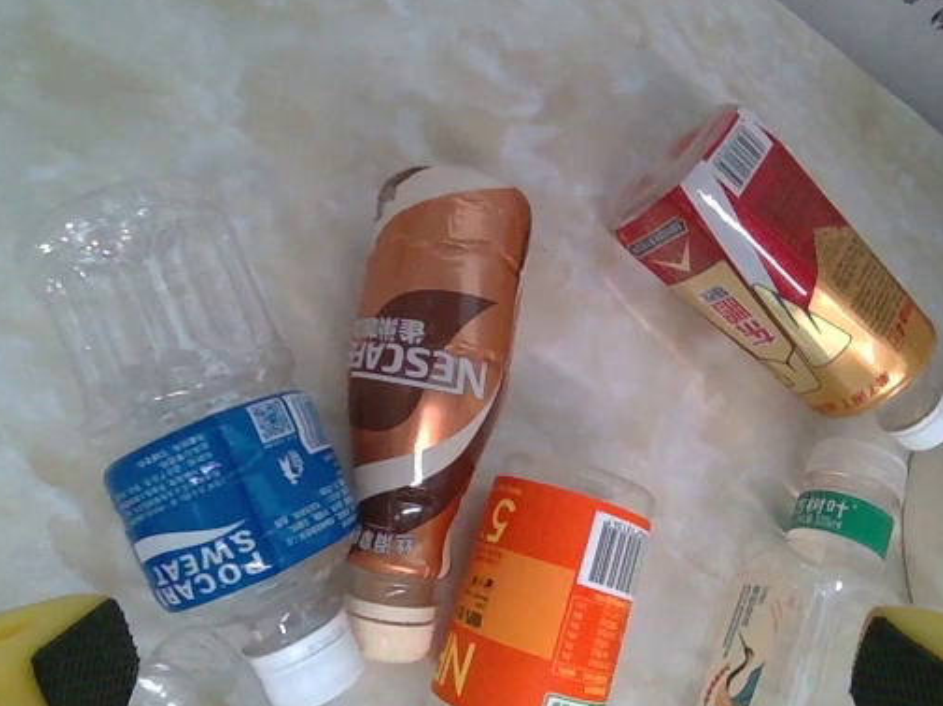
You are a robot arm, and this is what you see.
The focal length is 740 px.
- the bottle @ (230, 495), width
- 2.4 inches.
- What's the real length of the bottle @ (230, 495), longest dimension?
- 6.5 inches.
